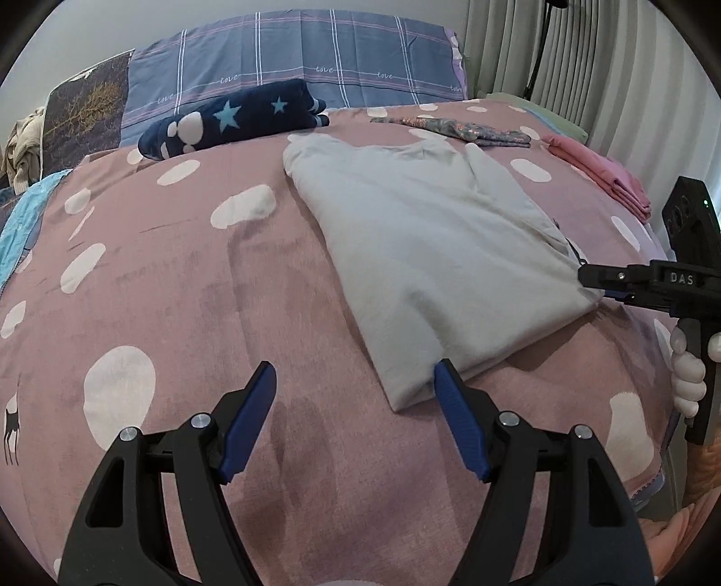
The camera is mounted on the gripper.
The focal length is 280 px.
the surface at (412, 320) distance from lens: 0.130 metres
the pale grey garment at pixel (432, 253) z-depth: 0.161 metres
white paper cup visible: no
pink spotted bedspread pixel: (180, 280)
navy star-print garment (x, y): (235, 119)
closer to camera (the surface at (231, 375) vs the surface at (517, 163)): the surface at (231, 375)
